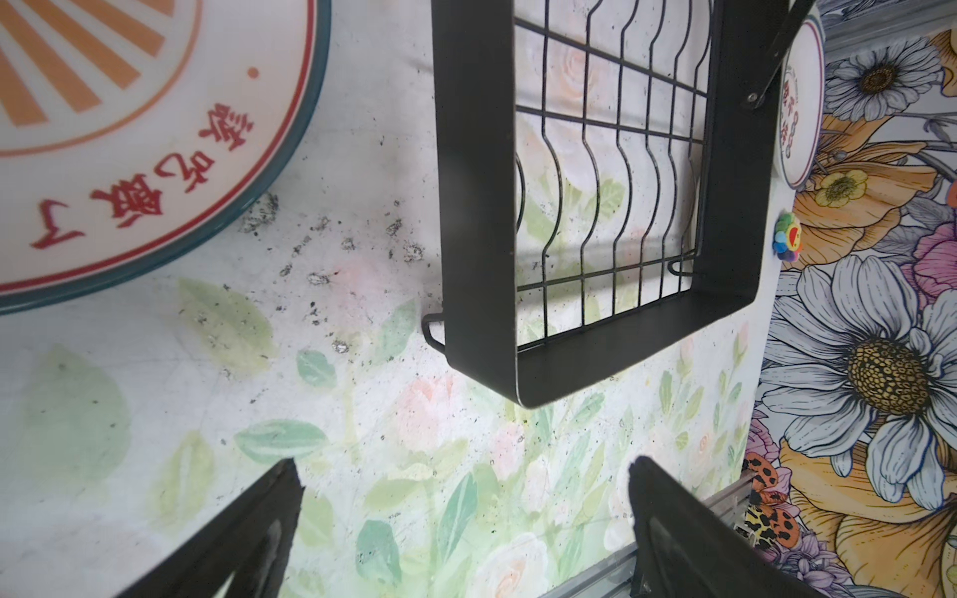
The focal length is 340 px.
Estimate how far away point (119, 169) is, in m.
0.106
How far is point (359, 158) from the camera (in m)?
0.155
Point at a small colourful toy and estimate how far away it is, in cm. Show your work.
Location: (785, 243)
Opposite edges: (787, 212), (787, 261)
Size in the image = 261 − 212 = 49 px
Real size ≈ 7.1 cm
Depth = focal length × real size ÷ size in the image = 340 × 7.1 ÷ 49 = 49.3 cm
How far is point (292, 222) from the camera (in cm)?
14.3
